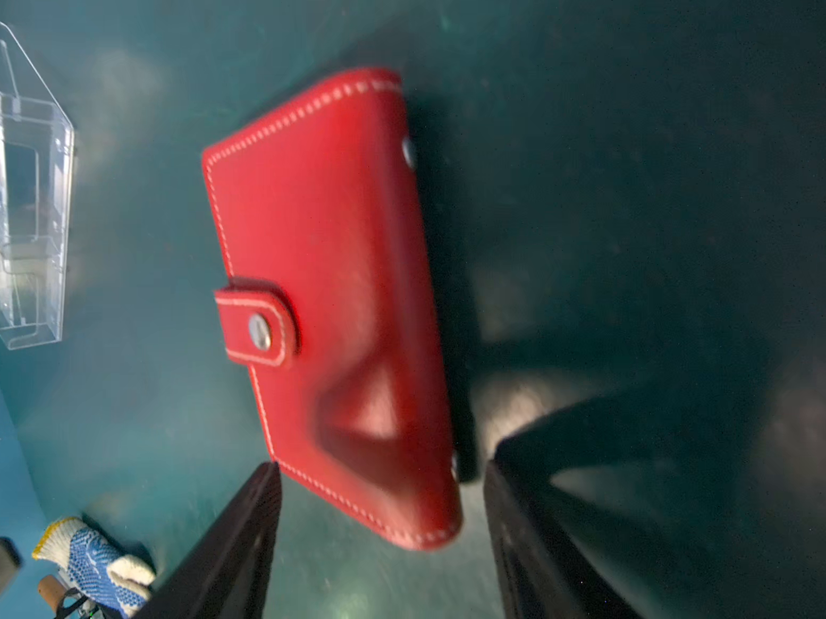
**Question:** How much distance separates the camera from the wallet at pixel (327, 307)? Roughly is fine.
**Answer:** 9 cm

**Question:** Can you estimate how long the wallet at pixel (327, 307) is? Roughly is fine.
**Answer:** 10 cm

